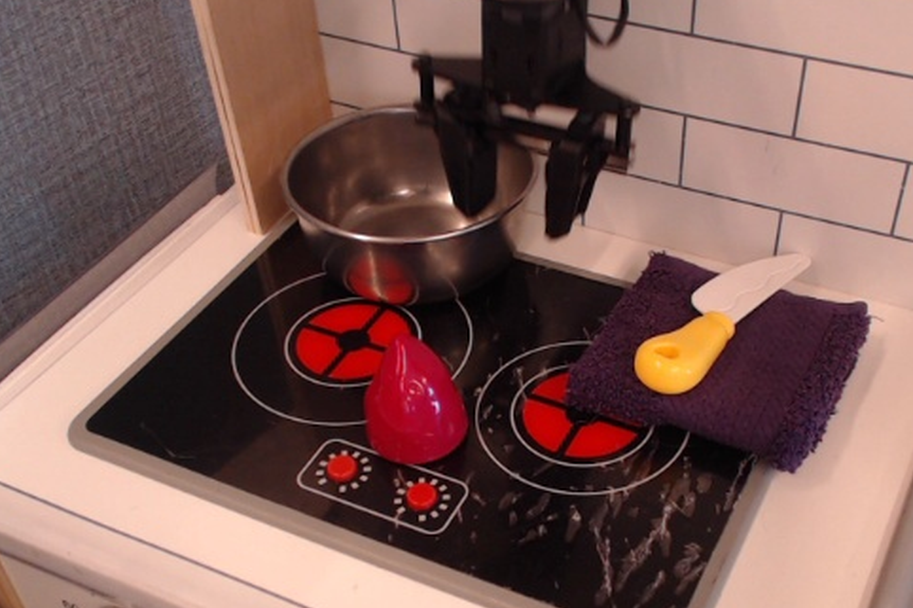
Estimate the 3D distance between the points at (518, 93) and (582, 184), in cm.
4.6
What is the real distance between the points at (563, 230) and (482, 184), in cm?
4.9
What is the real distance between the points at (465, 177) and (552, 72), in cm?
6.5
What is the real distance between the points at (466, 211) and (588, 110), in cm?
8.2
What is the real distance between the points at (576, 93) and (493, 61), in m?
0.037
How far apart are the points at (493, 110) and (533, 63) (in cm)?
4.4
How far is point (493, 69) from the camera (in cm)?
47.1
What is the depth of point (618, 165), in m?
0.484
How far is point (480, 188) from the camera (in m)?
0.527
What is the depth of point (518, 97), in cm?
47.3
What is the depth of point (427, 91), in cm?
50.2
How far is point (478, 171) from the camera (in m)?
0.519
